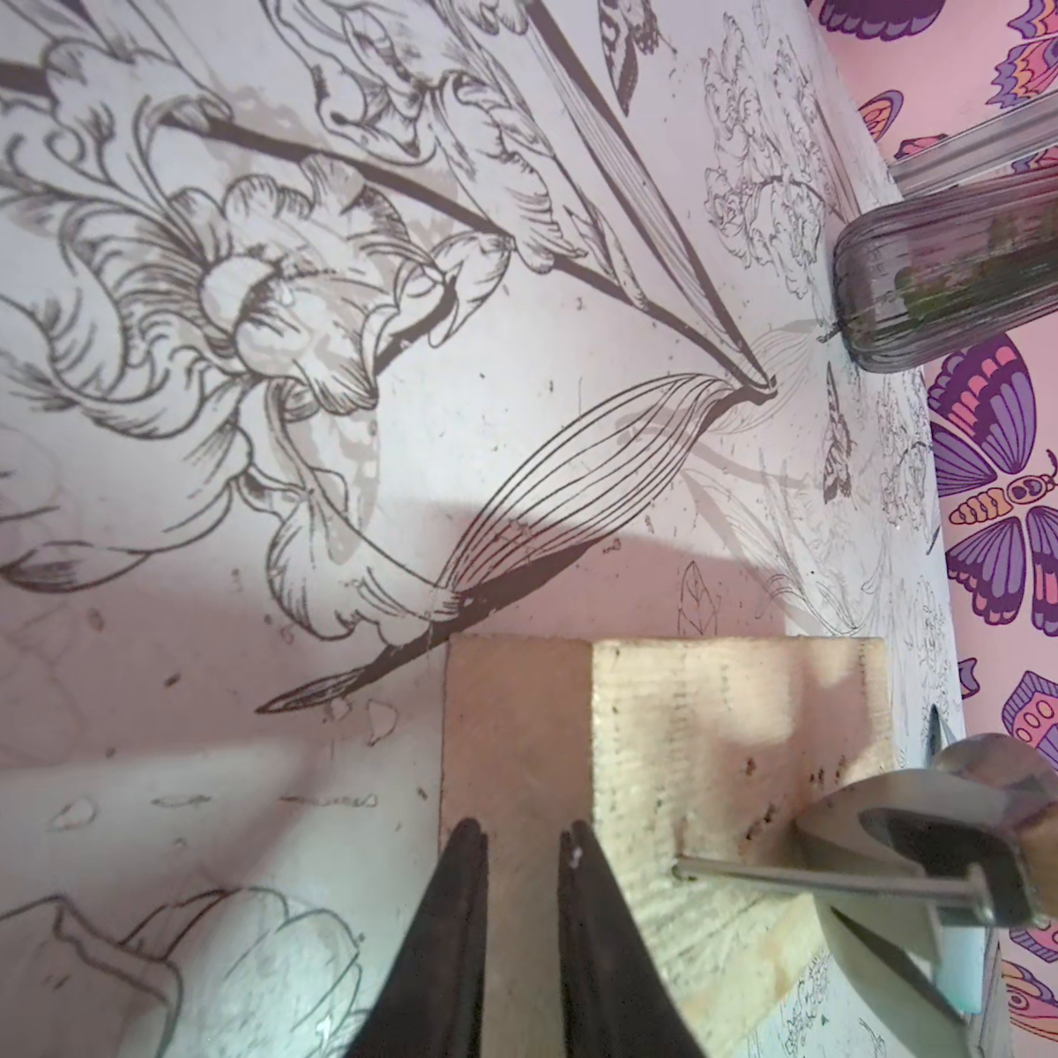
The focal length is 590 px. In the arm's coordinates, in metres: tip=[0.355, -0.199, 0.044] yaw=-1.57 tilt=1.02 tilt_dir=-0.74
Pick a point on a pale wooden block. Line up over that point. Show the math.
Pale wooden block: at (703, 725)
Going straight down, the gripper lands at: (403, 816)
Offset right in the picture ≈ 0.049 m
Offset up in the picture ≈ 0.016 m
Picture right, in the arm's axes = (cos(yaw), sin(yaw)) = (cos(-1.57), sin(-1.57)) = (0.001, -1.000)
Picture up, in the arm's axes = (-sin(yaw), cos(yaw)) = (1.000, 0.001)
Move = offset right × picture right + offset up × picture up = 0.049 × (0.001, -1.000) + 0.016 × (1.000, 0.001) = (0.016, -0.049) m
Goal = tip + move = (0.355, -0.199) + (0.016, -0.049) = (0.371, -0.248) m
Length of the move = √(0.016² + (-0.049)²) = 0.052 m
Lined up before the move (within 0.02 m)? 0.052 ≥ 0.02, so no
